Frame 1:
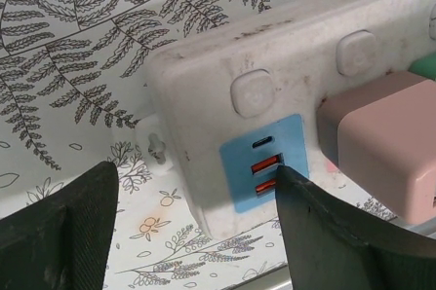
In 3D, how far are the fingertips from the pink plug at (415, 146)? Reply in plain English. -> The separation between the fingertips and the pink plug at (415, 146) measures 7.6 centimetres.
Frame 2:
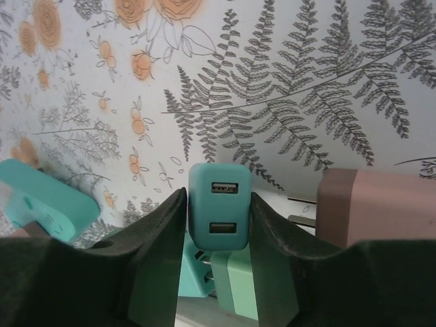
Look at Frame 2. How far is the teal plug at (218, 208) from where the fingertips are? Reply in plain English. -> Measured from the fingertips, the teal plug at (218, 208) is 2.0 centimetres away.
